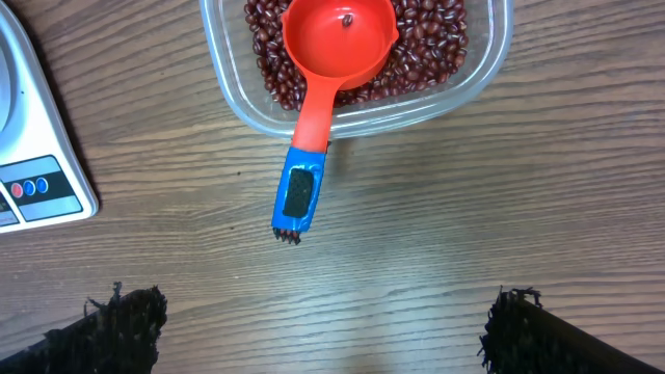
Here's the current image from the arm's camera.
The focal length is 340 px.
To reach the bowl @ (x=366, y=118), the hand has to go right.
Counting only the direction the gripper points, the bowl @ (x=366, y=118) is ahead of the jaw tips by 12 cm.
Along where the gripper points, the separation between its tips and the scale @ (x=47, y=196) is 20 cm.
Lining my fingers up with the scale @ (x=47, y=196) takes a sideways move of 26 cm to the left.
The orange scoop @ (x=340, y=34) is at a depth of 20 cm.
To line up on the orange scoop @ (x=340, y=34), the camera view shows the gripper should go up.
